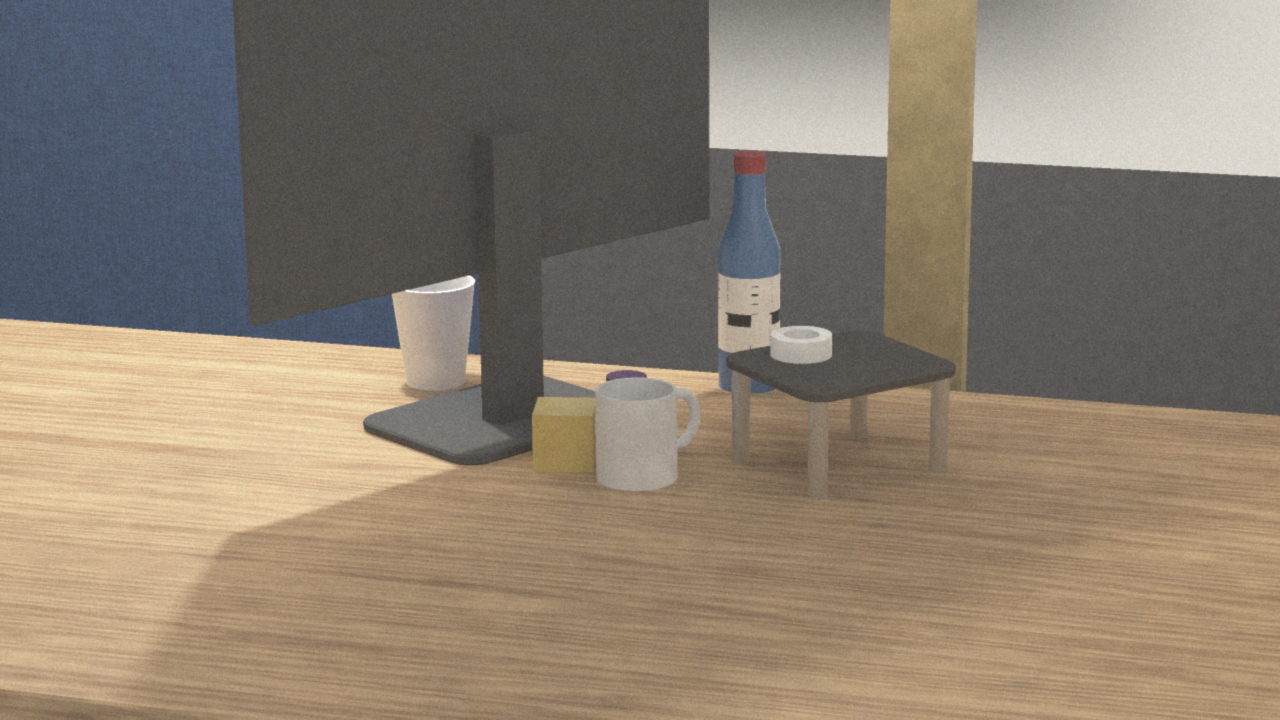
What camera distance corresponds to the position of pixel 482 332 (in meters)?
2.334

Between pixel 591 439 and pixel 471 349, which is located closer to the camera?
pixel 591 439

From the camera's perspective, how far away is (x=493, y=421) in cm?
234.9

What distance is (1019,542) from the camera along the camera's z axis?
206.9cm

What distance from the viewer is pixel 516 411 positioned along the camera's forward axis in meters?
2.354

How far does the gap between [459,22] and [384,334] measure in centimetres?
194.4

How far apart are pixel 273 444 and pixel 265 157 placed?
317mm

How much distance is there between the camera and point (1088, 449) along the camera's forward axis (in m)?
2.295

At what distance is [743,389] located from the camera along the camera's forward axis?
2.249m

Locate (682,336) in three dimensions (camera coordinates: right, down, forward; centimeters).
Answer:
(8.8, -4.8, 522.6)

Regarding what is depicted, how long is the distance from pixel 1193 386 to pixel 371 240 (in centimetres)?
294.0

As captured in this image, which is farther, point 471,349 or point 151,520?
point 471,349

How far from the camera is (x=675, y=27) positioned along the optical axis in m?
2.435

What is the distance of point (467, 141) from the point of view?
228.2cm

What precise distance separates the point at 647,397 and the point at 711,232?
152.26 inches

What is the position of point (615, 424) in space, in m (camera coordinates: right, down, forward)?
(-0.021, 0.056, 2.185)

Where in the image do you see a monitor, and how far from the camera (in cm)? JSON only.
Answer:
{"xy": [462, 168], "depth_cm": 228.4}

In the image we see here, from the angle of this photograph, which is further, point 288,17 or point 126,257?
point 126,257
